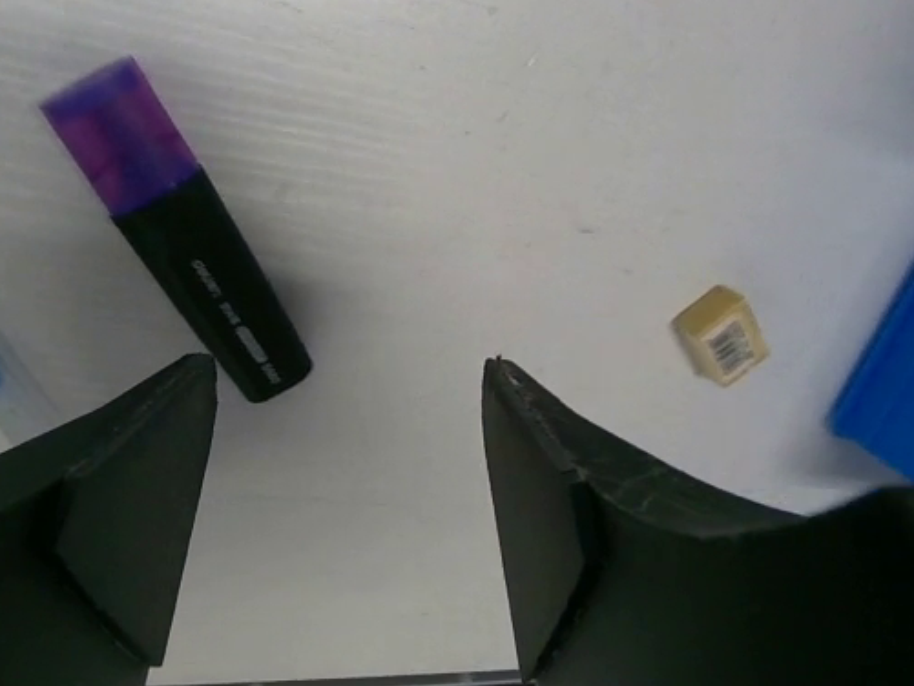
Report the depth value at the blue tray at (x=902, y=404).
28.3 cm
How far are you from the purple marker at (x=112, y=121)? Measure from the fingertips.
8.6 cm
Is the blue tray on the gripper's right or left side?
Right
